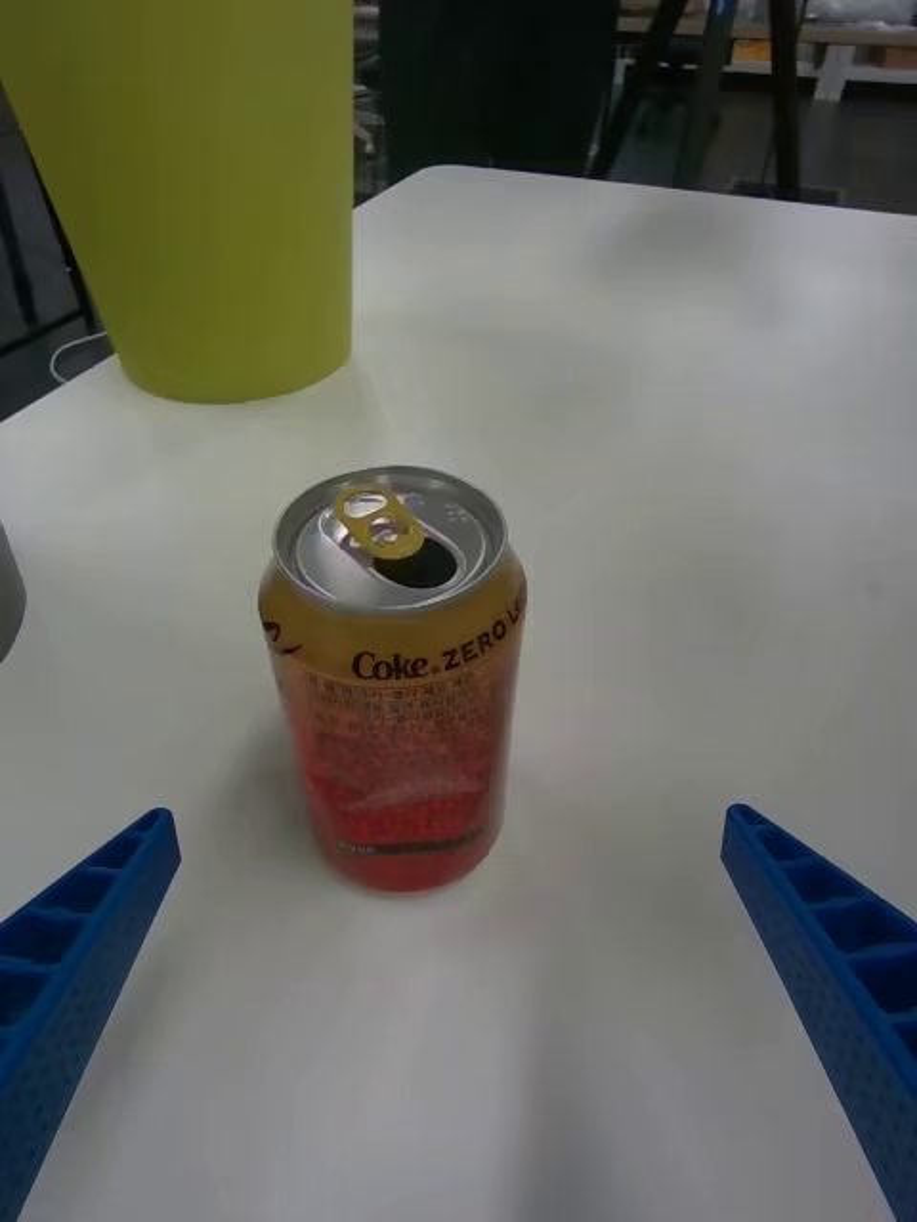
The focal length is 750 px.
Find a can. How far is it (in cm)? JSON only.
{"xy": [392, 634], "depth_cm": 16.5}
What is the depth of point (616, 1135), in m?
0.192
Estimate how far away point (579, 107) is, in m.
1.442
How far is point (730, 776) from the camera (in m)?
0.272
